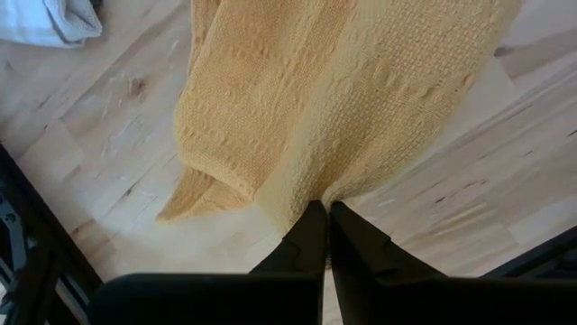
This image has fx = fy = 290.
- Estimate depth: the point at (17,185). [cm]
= 27.6
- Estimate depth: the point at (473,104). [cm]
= 20.8
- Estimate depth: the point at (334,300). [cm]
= 24.6
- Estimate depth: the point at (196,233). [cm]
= 26.0
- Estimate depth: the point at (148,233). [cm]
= 26.9
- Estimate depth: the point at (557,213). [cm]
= 20.8
